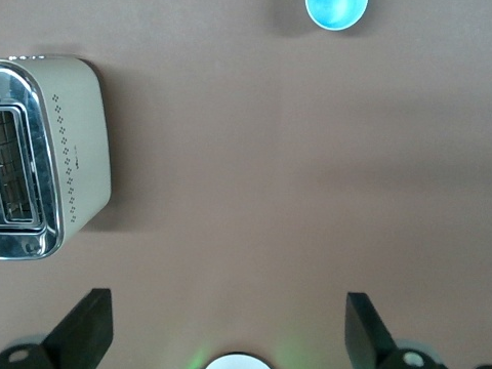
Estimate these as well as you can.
> Figure out the three-component gripper-frame offset to the toaster at column 77, row 149. Reply in plain English.
Expressed in the hand's own frame, the displacement to the toaster at column 77, row 149 is 8.9 in left, 1.9 in up and 14.4 in forward.
